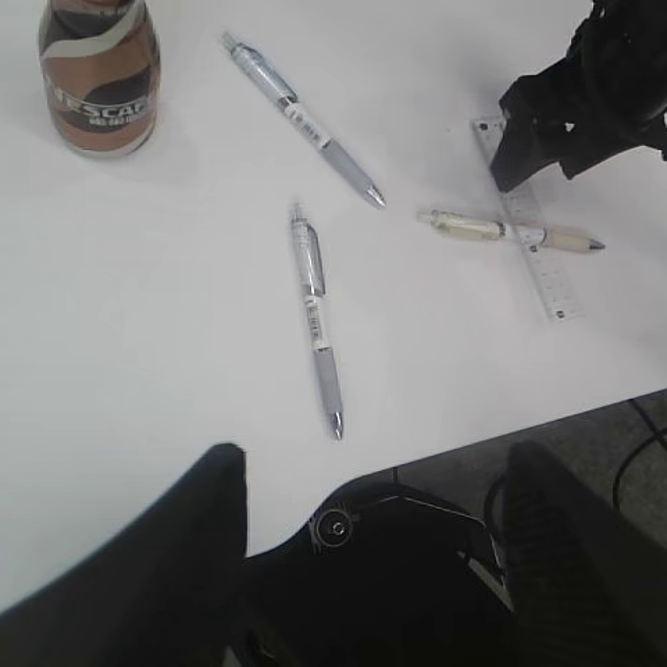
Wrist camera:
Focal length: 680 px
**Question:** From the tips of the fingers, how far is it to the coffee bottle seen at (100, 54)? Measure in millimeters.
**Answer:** 270

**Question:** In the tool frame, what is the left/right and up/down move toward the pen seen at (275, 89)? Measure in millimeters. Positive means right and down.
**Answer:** (-62, -47)

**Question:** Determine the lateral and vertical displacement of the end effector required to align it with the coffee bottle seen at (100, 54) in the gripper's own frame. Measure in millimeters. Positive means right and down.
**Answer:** (-123, -69)

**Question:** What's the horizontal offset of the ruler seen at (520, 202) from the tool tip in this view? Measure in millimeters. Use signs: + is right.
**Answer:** 108

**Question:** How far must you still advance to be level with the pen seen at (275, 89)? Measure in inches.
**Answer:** 14.3

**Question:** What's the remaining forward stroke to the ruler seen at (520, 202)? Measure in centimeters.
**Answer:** 39.1

